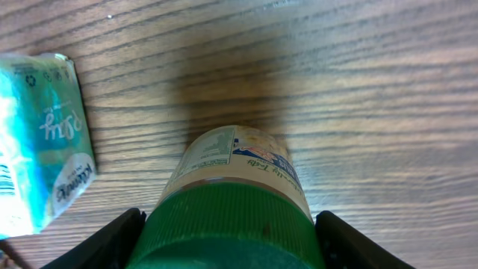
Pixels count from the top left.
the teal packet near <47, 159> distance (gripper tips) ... 8.7 cm
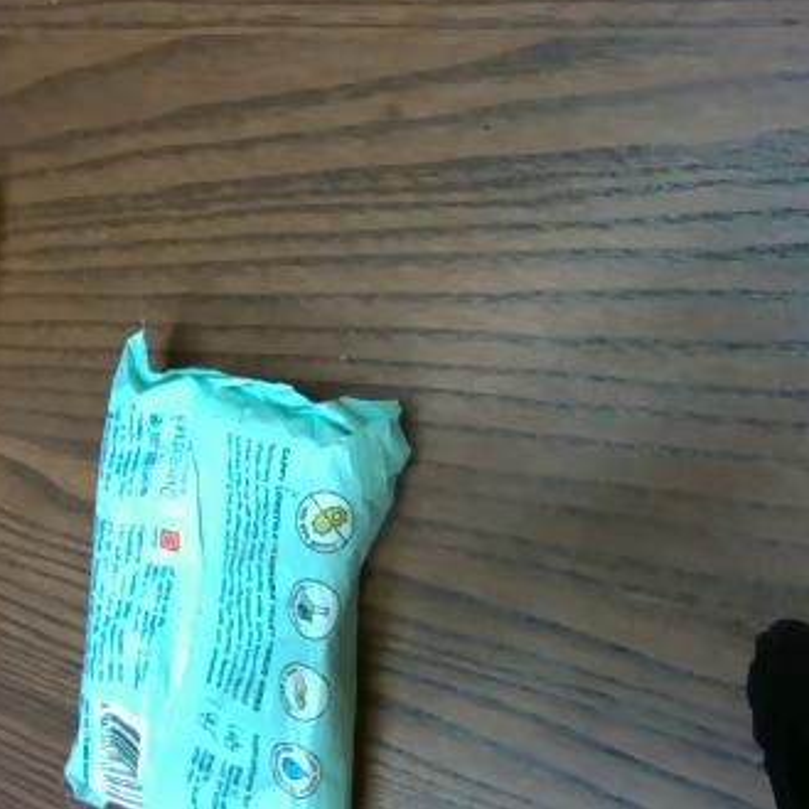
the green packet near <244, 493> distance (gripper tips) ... 8.5 cm
